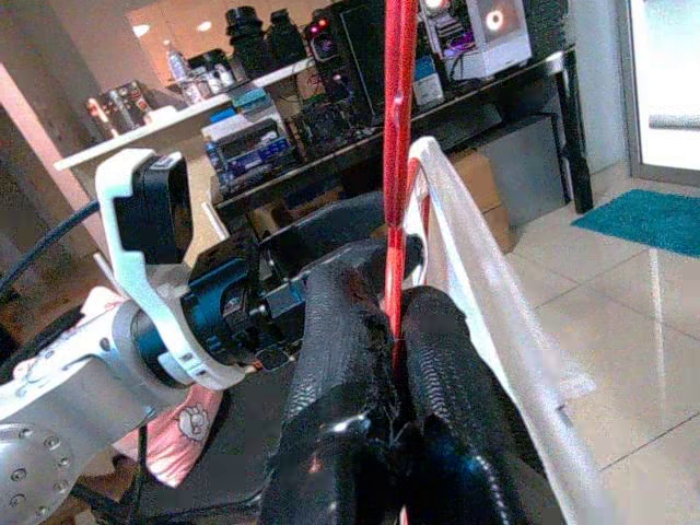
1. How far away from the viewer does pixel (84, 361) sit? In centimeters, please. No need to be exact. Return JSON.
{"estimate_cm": 22}
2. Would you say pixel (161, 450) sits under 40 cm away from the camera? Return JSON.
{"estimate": false}
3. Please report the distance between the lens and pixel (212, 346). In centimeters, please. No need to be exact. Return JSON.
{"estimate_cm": 21}
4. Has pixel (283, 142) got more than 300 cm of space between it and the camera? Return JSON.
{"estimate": false}
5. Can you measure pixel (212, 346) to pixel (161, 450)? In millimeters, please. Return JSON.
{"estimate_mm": 838}
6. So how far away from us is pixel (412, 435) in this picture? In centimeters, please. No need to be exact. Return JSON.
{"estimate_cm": 6}
